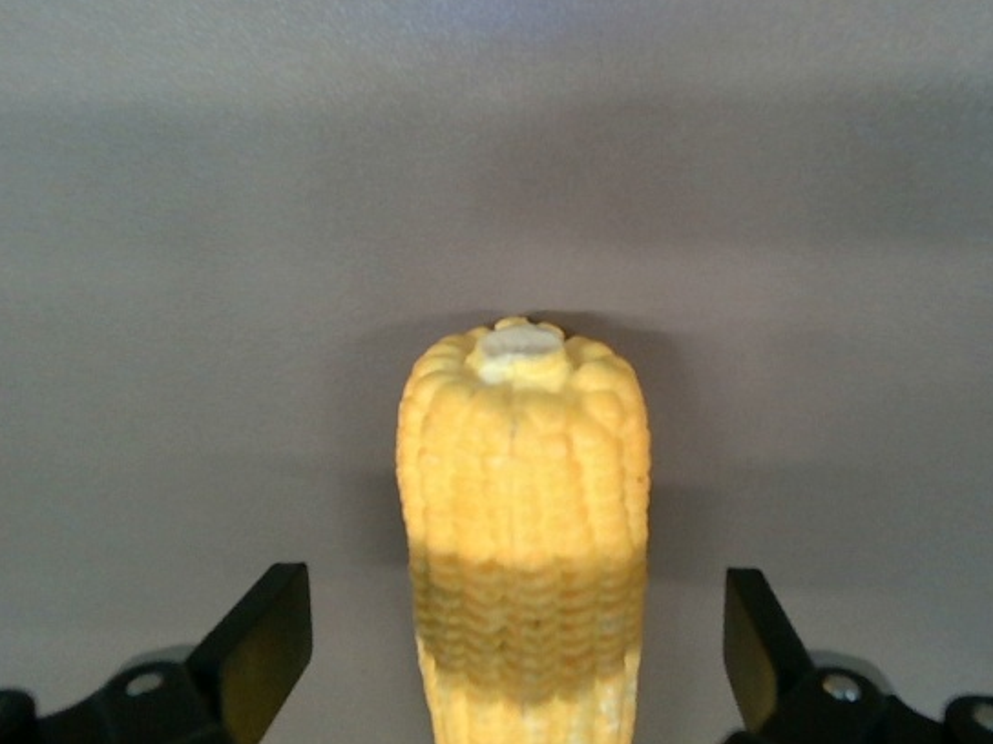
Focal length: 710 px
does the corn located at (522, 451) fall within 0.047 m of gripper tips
no
